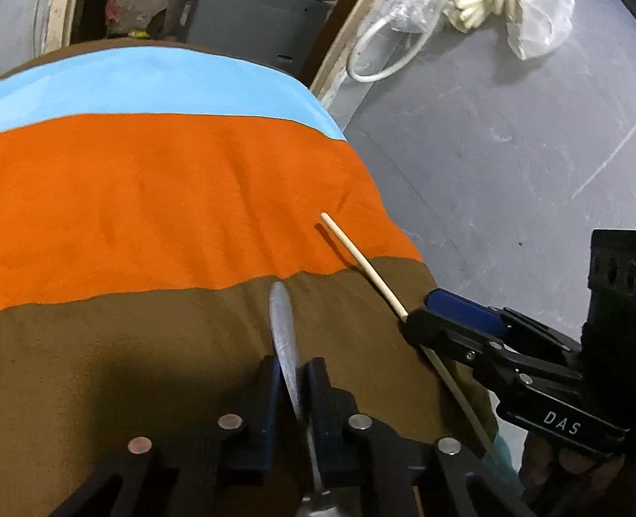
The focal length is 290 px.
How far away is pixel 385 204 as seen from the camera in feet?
2.67

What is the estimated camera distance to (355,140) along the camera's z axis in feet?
2.84

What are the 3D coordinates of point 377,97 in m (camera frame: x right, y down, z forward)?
(0.183, -0.477, 0.759)

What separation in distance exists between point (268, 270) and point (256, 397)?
0.07 meters

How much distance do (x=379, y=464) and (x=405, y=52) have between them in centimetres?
84.4

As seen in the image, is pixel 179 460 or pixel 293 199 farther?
pixel 293 199

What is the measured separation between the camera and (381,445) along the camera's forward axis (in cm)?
6.6

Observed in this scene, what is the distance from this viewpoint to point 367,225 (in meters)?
0.22

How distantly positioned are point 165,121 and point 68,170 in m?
0.08

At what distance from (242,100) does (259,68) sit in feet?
0.38

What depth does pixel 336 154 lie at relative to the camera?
10.21 inches

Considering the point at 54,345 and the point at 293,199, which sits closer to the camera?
the point at 54,345

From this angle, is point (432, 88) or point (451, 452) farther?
point (432, 88)

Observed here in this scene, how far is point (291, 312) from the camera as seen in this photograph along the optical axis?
13.6 cm

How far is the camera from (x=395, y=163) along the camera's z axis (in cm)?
76.0

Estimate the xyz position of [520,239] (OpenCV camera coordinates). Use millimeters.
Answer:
(432, -52, 514)

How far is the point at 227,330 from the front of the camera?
0.380 ft

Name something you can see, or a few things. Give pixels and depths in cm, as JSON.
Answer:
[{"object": "metal spoon", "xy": [285, 336], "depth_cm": 12.3}, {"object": "striped cloth", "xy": [131, 207], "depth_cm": 12.8}]
